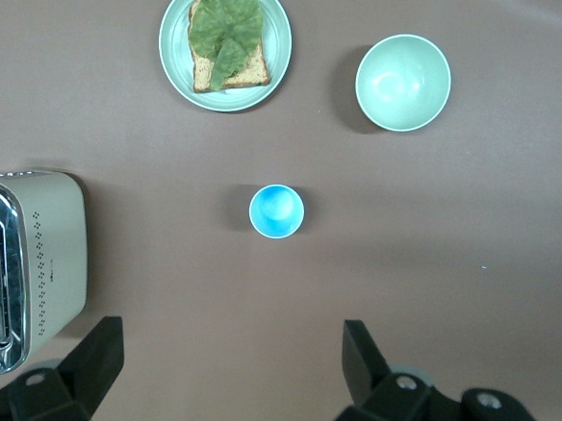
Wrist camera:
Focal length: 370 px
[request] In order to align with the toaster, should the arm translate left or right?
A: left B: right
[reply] A
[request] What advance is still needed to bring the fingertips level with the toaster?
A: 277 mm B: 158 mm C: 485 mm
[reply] A
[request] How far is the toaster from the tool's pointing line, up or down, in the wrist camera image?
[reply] up: 8 mm
